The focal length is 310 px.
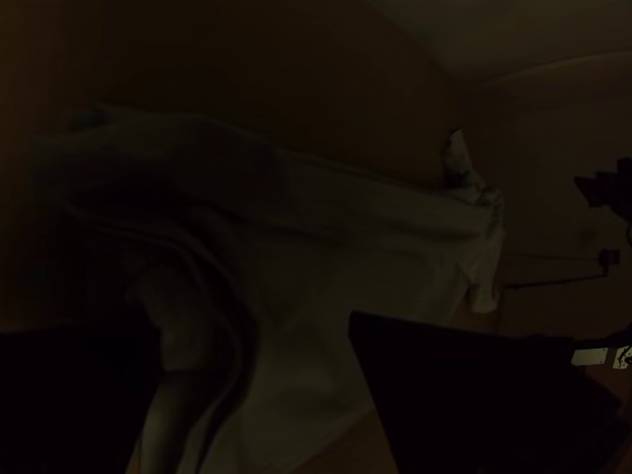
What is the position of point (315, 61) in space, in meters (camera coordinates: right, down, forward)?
(0.005, -0.140, 0.214)

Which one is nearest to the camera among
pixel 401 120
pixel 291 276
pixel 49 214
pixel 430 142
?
pixel 49 214

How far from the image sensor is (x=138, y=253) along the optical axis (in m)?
0.096

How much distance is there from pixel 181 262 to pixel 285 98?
0.414 feet

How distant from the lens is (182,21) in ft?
0.424

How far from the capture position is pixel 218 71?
144 millimetres

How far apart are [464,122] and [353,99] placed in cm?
56.2

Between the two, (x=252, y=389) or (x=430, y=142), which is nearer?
(x=252, y=389)

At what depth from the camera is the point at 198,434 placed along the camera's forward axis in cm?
10.2

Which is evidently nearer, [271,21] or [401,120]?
[271,21]

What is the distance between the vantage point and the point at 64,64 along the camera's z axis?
0.082 metres

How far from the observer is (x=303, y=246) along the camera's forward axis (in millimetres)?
157

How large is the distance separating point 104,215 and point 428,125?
0.417 metres

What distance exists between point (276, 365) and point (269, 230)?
0.216 ft

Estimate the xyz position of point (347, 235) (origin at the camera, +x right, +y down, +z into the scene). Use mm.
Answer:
(19, -1, 181)

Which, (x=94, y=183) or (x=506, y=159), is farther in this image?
(x=506, y=159)

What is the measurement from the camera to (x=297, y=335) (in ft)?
0.487

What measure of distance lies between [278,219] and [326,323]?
0.205ft

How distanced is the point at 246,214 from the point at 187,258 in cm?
3.6

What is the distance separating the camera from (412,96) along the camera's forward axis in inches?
14.47

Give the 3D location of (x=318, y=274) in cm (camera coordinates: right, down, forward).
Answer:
(0.1, 2.0, 16.2)

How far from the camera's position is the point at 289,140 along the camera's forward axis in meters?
0.175

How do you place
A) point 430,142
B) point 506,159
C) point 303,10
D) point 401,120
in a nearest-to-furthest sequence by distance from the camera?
1. point 303,10
2. point 401,120
3. point 430,142
4. point 506,159
